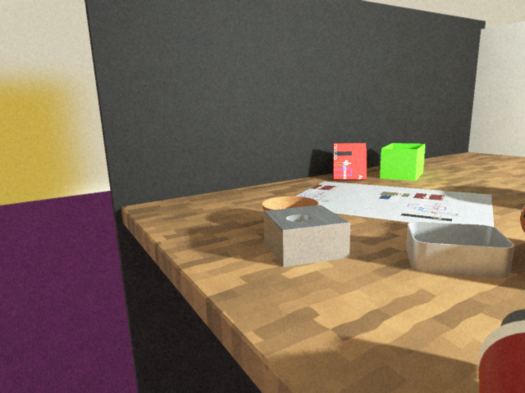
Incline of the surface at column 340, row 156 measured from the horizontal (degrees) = 74°
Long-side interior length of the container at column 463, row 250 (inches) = 3.2 in
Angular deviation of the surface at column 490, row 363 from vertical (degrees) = 28°
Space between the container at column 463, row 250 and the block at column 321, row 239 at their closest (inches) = 2.3 in
